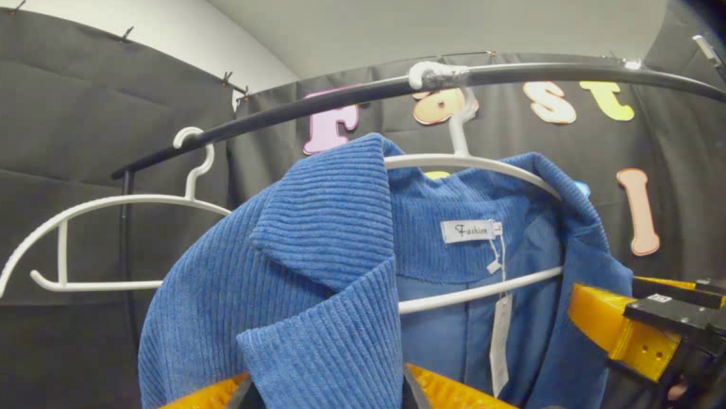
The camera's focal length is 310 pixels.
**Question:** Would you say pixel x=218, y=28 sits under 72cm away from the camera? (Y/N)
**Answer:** N

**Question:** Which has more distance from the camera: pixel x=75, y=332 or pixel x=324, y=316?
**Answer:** Pixel x=75, y=332

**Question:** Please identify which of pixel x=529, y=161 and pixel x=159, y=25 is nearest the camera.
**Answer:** Pixel x=529, y=161

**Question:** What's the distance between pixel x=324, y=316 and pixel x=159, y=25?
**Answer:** ~177.6cm

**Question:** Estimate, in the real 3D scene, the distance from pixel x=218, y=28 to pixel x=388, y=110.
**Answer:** ~148.1cm

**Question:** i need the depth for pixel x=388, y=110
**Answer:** ~108.0cm

